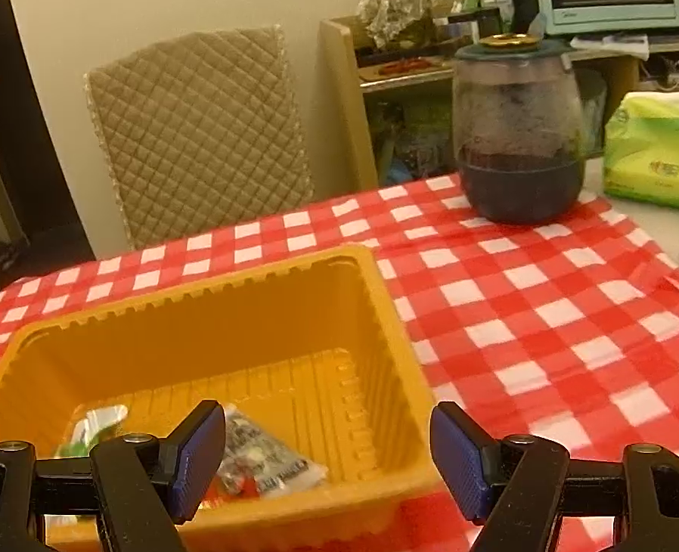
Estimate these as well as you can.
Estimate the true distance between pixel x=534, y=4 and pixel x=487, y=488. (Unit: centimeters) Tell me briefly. Best guess: 117.8 centimeters.
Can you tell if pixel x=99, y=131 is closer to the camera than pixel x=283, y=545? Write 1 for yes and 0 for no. 0
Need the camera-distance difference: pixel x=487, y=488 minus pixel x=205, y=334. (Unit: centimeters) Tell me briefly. Roughly -29.6 centimeters.
